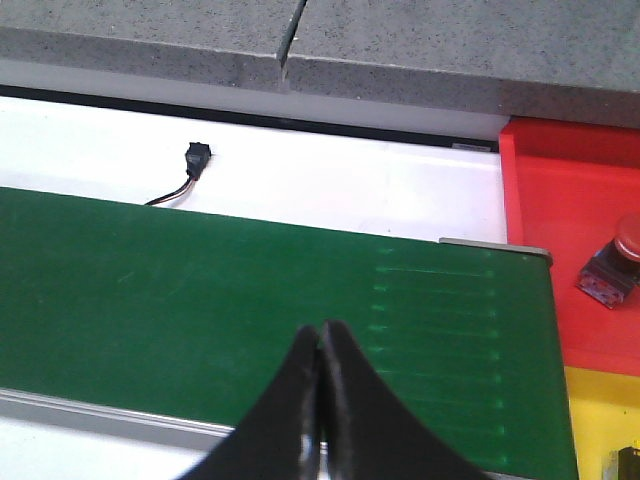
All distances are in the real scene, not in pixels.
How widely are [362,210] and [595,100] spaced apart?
8.80 inches

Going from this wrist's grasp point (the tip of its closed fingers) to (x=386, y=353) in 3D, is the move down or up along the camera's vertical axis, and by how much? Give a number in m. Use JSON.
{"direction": "down", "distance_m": 0.046}

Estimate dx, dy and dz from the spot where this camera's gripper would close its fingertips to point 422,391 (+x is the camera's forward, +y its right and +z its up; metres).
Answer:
(0.177, 0.060, -0.065)

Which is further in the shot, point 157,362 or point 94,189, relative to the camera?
point 94,189

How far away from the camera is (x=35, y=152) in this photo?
0.508 metres

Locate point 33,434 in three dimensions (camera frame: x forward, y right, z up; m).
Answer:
(0.342, -0.195, -0.142)

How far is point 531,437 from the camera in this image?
0.912 feet

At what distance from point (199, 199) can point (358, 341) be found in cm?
23.3

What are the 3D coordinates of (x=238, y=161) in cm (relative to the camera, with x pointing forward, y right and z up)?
(50.2, -8.0, 6.8)

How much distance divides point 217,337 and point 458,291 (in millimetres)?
162

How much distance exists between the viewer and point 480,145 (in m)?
0.517

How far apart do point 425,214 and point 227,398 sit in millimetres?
256

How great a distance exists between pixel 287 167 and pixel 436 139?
161 millimetres

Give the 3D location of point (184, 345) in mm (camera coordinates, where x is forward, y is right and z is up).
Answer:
(309, -83, -73)

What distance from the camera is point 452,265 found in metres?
0.344

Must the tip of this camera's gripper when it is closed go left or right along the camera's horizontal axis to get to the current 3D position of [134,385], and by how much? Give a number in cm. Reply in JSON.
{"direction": "left", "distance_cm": 11.1}

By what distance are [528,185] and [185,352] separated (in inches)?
14.03

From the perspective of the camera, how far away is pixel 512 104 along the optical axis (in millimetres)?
451

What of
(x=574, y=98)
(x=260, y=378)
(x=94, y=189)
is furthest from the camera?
(x=94, y=189)

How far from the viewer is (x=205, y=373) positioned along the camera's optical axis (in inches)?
11.76

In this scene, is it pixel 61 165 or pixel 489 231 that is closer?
pixel 489 231

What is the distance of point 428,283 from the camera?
0.336 meters

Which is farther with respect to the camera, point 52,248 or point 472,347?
point 52,248

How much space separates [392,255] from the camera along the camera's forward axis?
34.9 centimetres

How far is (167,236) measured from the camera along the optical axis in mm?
358

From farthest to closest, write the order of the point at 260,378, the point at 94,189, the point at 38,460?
the point at 94,189, the point at 38,460, the point at 260,378

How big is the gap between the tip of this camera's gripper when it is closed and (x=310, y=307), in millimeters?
210
